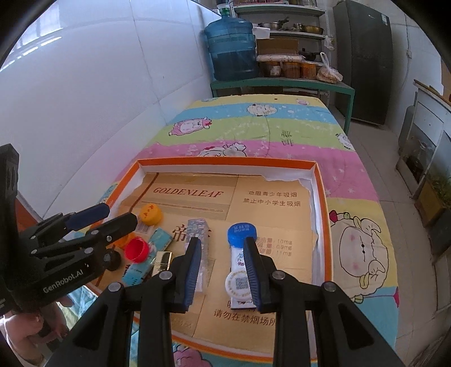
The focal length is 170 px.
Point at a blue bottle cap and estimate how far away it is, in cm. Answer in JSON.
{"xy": [237, 233], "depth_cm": 17.0}
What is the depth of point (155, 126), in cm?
45.6
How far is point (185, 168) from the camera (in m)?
0.276
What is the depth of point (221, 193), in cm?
24.1
